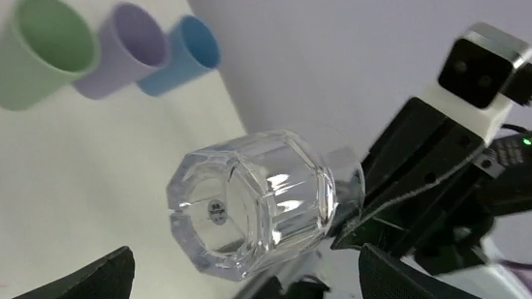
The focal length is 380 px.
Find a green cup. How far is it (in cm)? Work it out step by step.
Location: (48, 48)
Opposite edges: (23, 110), (68, 6)
Size in pixels = √((68 - 23)² + (110 - 6)²) = 113 px
Physical size ≈ 13.1 cm
Distance = focal length · physical size / size in pixels = 380 · 13.1 / 113 = 44.1 cm
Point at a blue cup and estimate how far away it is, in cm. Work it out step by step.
Location: (203, 48)
Opposite edges: (165, 93), (207, 27)
Size in pixels = √((207 - 165)² + (93 - 27)²) = 78 px
Physical size ≈ 12.3 cm
Distance = focal length · physical size / size in pixels = 380 · 12.3 / 78 = 59.9 cm
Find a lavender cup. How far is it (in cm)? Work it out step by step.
Location: (135, 44)
Opposite edges: (109, 95), (149, 14)
Size in pixels = √((149 - 109)² + (95 - 14)²) = 90 px
Physical size ≈ 12.1 cm
Distance = focal length · physical size / size in pixels = 380 · 12.1 / 90 = 51.1 cm
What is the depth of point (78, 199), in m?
0.49
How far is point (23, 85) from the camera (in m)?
0.40
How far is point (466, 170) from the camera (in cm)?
25.8
